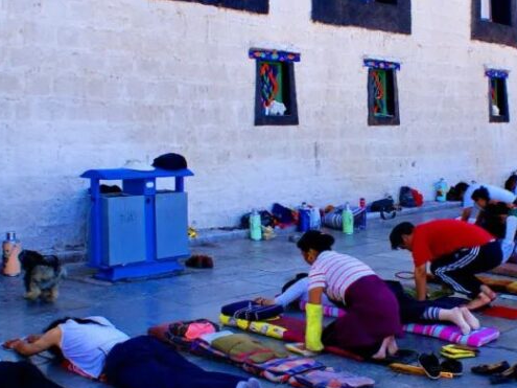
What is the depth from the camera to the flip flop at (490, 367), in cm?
599.2
